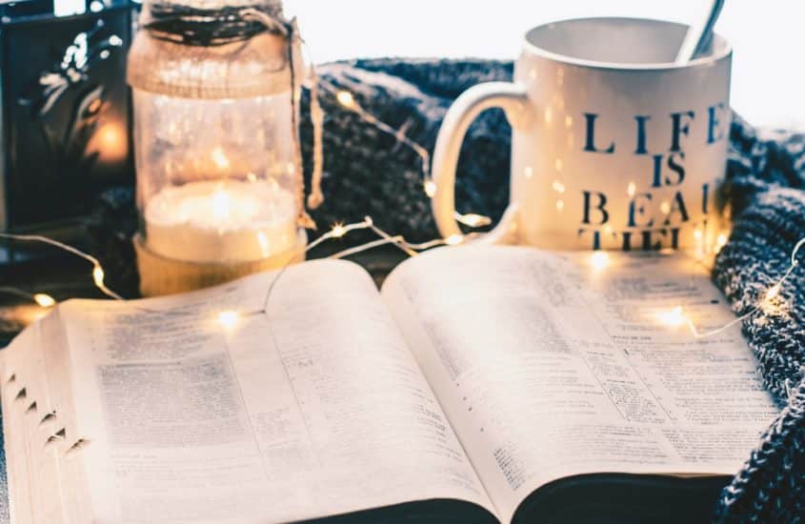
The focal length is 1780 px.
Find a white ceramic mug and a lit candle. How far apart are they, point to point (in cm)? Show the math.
White ceramic mug: pixel (604, 138), depth ≈ 73.6 cm
Lit candle: pixel (222, 221), depth ≈ 76.2 cm
Offset in the image plane ≈ 16.4 cm
Depth offset = 76.2 − 73.6 = 2.6 cm
Straight-line distance = √(offset in the image plane² + depth offset²) = √(16.4² + 2.6²) = 16.6 cm
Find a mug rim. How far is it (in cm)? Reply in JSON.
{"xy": [624, 64], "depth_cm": 76.3}
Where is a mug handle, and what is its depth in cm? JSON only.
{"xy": [453, 147], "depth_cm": 76.2}
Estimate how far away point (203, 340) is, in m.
0.70
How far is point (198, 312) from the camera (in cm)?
71.9
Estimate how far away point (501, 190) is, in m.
0.82
